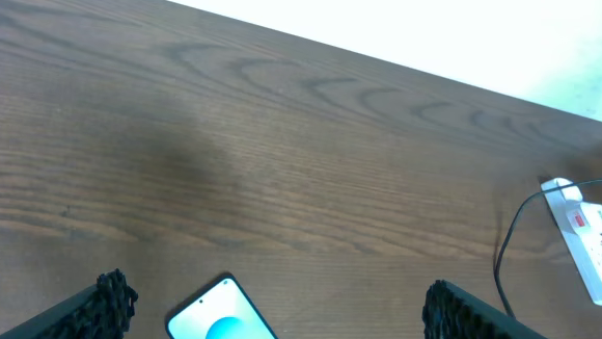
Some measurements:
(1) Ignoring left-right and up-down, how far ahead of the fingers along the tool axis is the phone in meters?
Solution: 0.140
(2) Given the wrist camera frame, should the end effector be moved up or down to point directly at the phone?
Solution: down
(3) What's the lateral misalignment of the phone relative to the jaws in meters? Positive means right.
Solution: -0.049
